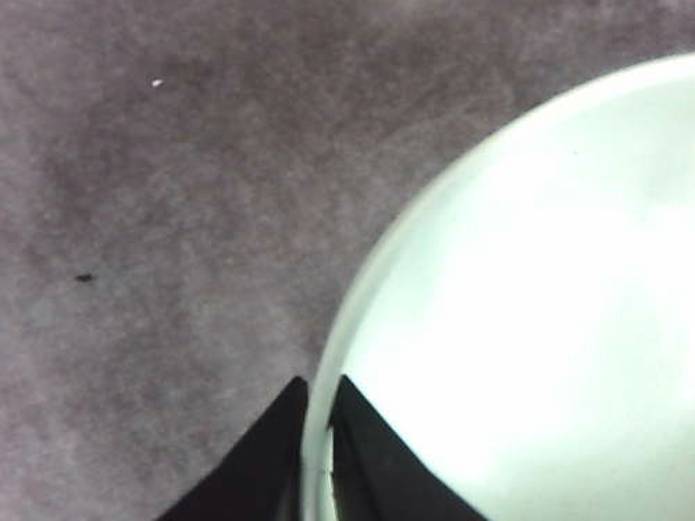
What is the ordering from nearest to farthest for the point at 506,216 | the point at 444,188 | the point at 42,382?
the point at 444,188
the point at 506,216
the point at 42,382

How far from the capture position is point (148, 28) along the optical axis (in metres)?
0.14

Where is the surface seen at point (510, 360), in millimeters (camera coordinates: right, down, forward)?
(36, 22, 142)

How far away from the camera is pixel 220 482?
8.4 centimetres

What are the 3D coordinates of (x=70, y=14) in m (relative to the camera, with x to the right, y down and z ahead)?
(-0.061, -0.054, 0.135)

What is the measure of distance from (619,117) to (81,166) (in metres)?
0.11

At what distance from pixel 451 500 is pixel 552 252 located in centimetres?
7.1

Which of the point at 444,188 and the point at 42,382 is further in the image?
the point at 42,382

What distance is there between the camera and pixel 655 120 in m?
0.11

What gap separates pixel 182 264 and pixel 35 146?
0.04m

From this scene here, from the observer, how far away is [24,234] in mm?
143

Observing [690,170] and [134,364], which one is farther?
[134,364]

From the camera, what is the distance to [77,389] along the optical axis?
0.15 metres

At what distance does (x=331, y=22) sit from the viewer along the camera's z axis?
0.463 feet

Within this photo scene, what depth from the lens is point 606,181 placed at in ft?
0.41

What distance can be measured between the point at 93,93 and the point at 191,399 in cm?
7.5

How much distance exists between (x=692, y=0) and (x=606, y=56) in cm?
2.4

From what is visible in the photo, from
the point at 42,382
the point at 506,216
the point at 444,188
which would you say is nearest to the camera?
the point at 444,188

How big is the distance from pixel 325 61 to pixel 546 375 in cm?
8.7

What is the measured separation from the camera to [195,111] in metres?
0.14

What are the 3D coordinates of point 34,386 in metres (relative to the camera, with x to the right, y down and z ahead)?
(-0.075, 0.030, 0.150)

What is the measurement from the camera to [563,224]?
132 millimetres
